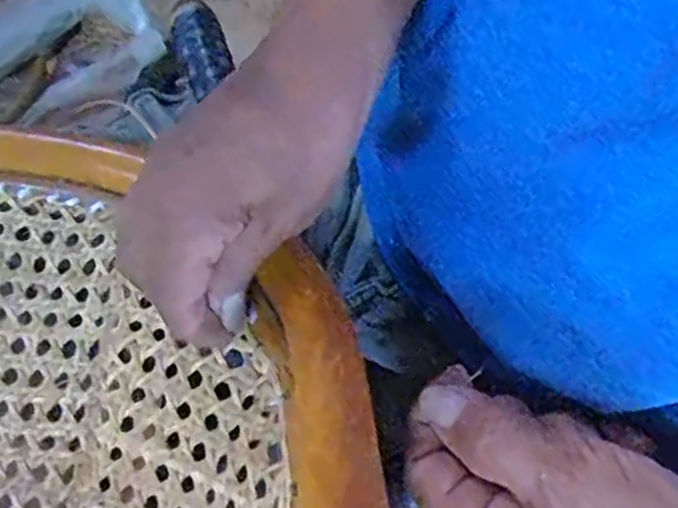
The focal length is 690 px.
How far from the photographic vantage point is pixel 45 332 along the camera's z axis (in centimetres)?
30.9

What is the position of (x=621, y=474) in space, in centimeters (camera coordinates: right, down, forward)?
(8.4, 6.6, 21.7)

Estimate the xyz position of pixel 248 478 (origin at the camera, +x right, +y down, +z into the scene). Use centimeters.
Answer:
(-3.3, 8.1, 25.3)

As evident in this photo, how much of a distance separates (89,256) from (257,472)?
0.450 feet

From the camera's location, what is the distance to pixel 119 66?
0.56 meters

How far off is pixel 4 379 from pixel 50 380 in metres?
0.02

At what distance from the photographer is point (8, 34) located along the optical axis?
1.767 ft

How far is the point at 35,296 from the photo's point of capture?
0.32 m

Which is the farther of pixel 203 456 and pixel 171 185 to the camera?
pixel 203 456

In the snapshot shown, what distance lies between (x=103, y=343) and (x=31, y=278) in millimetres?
53

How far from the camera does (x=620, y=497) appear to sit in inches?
8.37

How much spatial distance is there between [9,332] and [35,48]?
1.124ft

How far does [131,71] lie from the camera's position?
55.5cm

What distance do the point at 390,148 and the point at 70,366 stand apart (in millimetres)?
169

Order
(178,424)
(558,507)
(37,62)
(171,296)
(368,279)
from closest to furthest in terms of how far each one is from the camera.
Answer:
1. (558,507)
2. (171,296)
3. (178,424)
4. (368,279)
5. (37,62)

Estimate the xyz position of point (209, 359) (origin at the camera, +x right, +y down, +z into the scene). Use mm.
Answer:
(-54, 44, 286)

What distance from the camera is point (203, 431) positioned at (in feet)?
0.90

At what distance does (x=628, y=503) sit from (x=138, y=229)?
18.1 centimetres

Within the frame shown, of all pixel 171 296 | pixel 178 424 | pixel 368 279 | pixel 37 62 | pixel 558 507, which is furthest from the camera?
pixel 37 62

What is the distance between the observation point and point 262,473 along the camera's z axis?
0.25 metres

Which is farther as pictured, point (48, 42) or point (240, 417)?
point (48, 42)

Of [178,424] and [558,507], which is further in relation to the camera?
[178,424]

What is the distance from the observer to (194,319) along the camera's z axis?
254 millimetres
